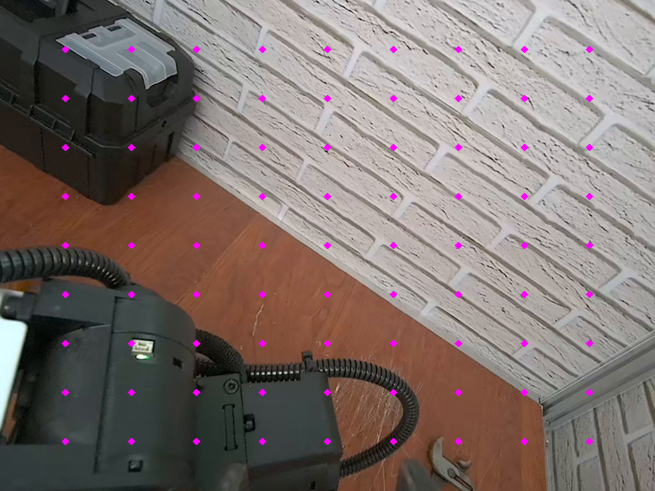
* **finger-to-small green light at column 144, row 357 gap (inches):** 3.7
